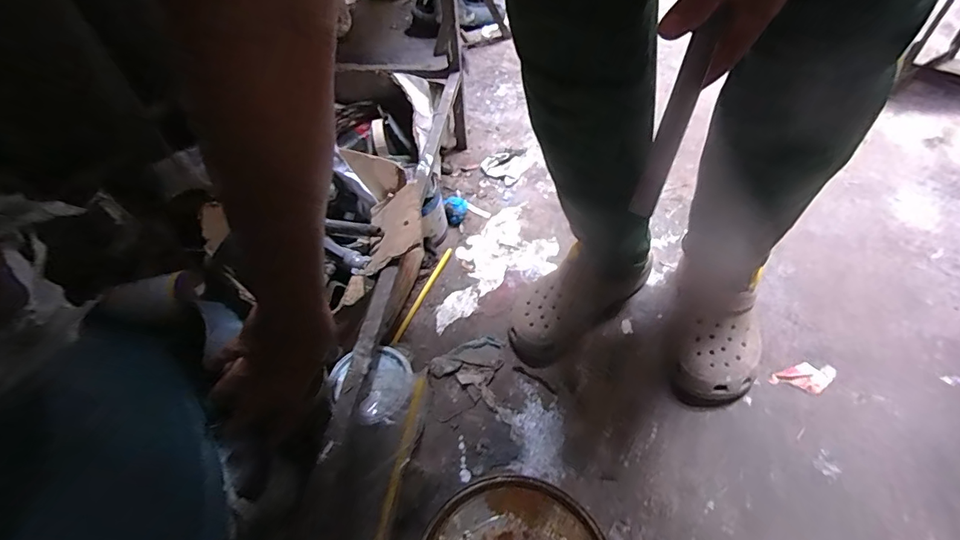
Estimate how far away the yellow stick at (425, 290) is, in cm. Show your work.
Edges: (451, 248), (392, 345)
Physical size ≈ 20.1 cm
Size in pixels = sqrt((451 - 392)^2 + (345 - 248)^2) = 114 px
Focal length ≈ 460 px
Distance = focal length * physical size / size in pixels = 460 * 20.1 / 114 = 81.1 cm
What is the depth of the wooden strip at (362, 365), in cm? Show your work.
Edges: (394, 265), (331, 444)
Physical size ≈ 22.1 cm
Size in pixels = sqrt((394 - 331)^2 + (444 - 265)^2) = 190 px
Distance = focal length * physical size / size in pixels = 460 * 22.1 / 190 = 53.5 cm
